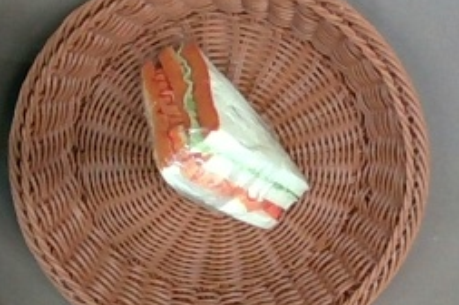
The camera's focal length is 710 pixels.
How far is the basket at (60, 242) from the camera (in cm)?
49.6
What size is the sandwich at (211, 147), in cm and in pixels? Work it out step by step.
Physical size ≈ 14.6 cm
Edge pixels: (147, 66), (273, 226)
Apparent size = √((273 − 147)² + (226 − 66)²) = 204 px
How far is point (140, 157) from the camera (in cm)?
52.7
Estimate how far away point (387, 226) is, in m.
0.509
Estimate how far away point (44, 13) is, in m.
0.519
